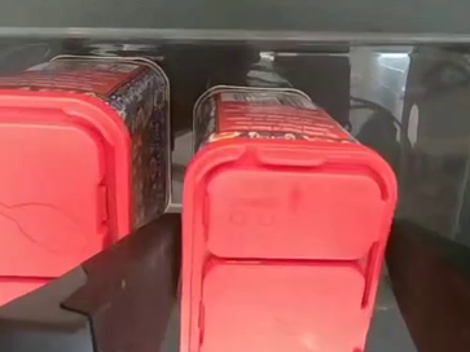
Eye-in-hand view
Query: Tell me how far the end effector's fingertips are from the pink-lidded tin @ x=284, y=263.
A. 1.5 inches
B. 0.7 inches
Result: B.
